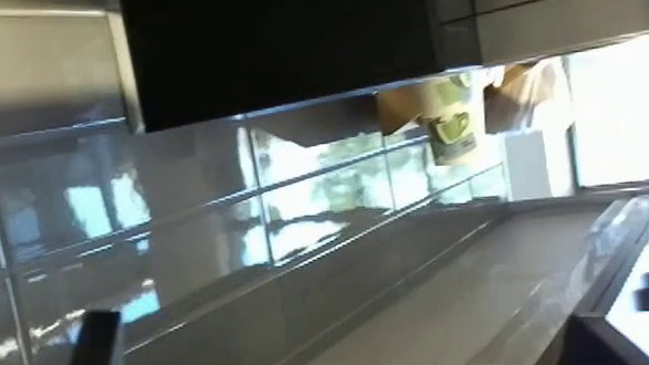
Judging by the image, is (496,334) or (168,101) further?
(496,334)

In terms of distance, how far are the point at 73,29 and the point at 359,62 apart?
0.35 meters

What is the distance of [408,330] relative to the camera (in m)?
1.15

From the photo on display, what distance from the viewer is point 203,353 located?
883 millimetres

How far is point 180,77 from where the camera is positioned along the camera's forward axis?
0.58 meters

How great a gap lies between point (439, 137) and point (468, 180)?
84.3 cm

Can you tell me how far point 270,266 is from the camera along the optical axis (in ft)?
3.38

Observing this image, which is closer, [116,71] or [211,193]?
[116,71]

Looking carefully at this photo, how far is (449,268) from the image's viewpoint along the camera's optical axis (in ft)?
4.82

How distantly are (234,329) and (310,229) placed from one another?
0.24 m

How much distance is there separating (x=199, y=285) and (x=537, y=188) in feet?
4.59

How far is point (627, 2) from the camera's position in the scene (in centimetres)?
54.2

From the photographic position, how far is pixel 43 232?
0.68 meters

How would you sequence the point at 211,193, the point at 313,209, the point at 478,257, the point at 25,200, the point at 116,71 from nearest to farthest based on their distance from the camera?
the point at 25,200 → the point at 116,71 → the point at 211,193 → the point at 313,209 → the point at 478,257

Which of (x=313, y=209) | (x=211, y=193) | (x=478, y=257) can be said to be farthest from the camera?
(x=478, y=257)

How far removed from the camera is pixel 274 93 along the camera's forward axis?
542 millimetres

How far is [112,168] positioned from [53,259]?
0.12 m

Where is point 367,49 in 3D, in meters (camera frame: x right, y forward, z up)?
(0.024, 0.507, 0.079)

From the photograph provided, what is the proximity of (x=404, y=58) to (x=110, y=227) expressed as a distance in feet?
1.25

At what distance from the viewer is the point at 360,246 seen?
1286 mm

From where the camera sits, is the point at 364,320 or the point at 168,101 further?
the point at 364,320

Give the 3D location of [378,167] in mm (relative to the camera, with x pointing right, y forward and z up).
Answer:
(85, 1379, 23)

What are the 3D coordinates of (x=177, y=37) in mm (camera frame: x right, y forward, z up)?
(-104, 572, 102)
